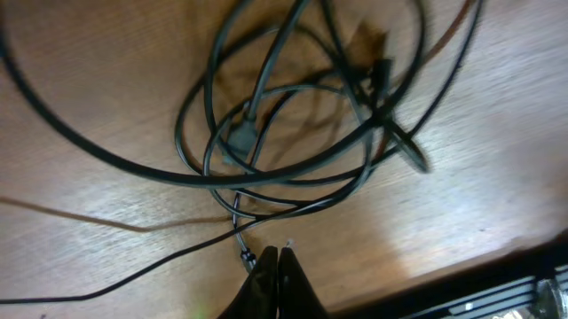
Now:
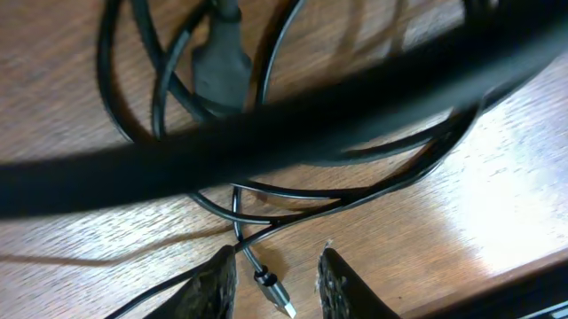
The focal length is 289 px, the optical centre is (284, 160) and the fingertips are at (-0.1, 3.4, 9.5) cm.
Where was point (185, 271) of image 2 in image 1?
[195, 245]
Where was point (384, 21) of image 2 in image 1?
[330, 113]
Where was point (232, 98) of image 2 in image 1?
[245, 148]
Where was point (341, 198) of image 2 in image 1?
[298, 206]
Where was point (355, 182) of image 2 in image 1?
[310, 198]
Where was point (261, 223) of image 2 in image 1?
[249, 217]
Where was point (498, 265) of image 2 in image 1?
[413, 269]
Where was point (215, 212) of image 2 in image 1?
[223, 206]
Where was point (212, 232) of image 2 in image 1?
[218, 220]
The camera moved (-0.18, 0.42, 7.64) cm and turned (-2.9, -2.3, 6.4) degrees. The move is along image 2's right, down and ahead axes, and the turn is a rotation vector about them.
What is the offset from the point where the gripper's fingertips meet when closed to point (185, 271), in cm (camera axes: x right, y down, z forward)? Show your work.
In image 1: (195, 245)
Lens distortion: small
Corrected for the turn = (195, 245) rotated by (2.9, 2.3, -6.4) degrees = (218, 237)
Disparity in y = 237 - 271 = -34 px
Pixels from centre = 237 - 160 = 77 px
Depth = (focal length * move down - pixels from centre * move ahead) / disparity = (289 * 0.42 - 77 * 7.64) / (-34) = (121.38 - 588.28) / (-34) = -466.9 / (-34) = 13.7 cm
Right of the camera = (x - centre x) * depth / focal length = (185 - 284) * 13.7 / 289 = -4.7 cm
Down from the camera = (y - centre y) * depth / focal length = (271 - 160) * 13.7 / 289 = 5.3 cm
Offset = (right, down, depth) - fingertips = (-4.7, 5.3, 13.7) - (-0.1, 3.4, 9.5) = (-4.6, 1.9, 4.2) cm
Would closing now pinch that exact spot? no
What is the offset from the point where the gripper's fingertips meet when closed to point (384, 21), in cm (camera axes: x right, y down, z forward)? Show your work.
In image 1: (330, 113)
Lens distortion: small
Corrected for the turn = (330, 113) rotated by (2.9, 2.3, -6.4) degrees = (336, 92)
Disparity in y = 92 - 21 = 71 px
Pixels from centre = 92 - 160 = -68 px
Depth = (focal length * move down - pixels from centre * move ahead) / disparity = (289 * 0.42 - (-68) * 7.64) / 71 = (121.38 - (-519.52)) / 71 = 640.9 / 71 = 9.0 cm
Right of the camera = (x - centre x) * depth / focal length = (384 - 284) * 9.0 / 289 = 3.1 cm
Down from the camera = (y - centre y) * depth / focal length = (21 - 160) * 9.0 / 289 = -4.3 cm
Offset = (right, down, depth) - fingertips = (3.1, -4.3, 9.0) - (-0.1, 3.4, 9.5) = (3.2, -7.7, -0.5) cm
Would closing now pinch that exact spot? no
